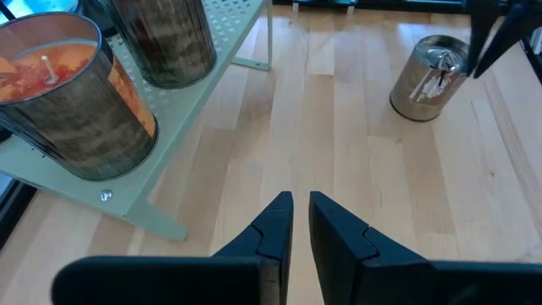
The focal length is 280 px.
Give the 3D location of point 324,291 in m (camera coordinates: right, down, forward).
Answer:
(0.016, 0.041, 0.083)

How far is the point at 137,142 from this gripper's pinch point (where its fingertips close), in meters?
0.147

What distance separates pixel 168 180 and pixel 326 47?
1.135 ft

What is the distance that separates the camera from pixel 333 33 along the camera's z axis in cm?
50.3

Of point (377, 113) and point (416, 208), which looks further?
point (377, 113)

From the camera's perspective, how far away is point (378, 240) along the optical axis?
0.217 feet

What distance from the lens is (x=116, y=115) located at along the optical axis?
0.573 ft

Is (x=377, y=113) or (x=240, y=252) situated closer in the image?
(x=240, y=252)

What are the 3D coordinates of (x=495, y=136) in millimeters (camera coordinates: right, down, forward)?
(315, -26, 384)

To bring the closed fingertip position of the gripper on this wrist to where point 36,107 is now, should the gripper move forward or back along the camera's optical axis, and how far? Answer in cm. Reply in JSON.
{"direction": "forward", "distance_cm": 3.0}

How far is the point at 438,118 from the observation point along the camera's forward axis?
0.402 meters

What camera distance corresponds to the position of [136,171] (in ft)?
0.694

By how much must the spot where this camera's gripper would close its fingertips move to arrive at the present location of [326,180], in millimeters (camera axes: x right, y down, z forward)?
(58, 13, 245)

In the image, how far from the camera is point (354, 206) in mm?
336

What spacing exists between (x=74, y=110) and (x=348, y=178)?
29.6cm

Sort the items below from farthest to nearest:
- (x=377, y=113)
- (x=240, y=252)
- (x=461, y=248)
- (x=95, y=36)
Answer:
(x=377, y=113) → (x=461, y=248) → (x=95, y=36) → (x=240, y=252)

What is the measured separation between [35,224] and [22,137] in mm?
237

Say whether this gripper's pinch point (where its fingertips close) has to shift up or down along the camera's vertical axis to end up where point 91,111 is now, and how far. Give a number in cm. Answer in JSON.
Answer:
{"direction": "up", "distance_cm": 4.5}

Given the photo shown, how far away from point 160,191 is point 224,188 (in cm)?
8.2

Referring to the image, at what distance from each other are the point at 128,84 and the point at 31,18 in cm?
6.7

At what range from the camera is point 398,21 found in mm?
519

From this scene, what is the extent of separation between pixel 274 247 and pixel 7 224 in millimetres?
411

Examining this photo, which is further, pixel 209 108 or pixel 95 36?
pixel 209 108

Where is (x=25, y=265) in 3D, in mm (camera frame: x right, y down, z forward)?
(-278, 124, 305)

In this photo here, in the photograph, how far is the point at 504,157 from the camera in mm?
367

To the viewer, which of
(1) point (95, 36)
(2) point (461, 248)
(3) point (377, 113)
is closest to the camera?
(1) point (95, 36)

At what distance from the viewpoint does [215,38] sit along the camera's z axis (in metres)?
0.292
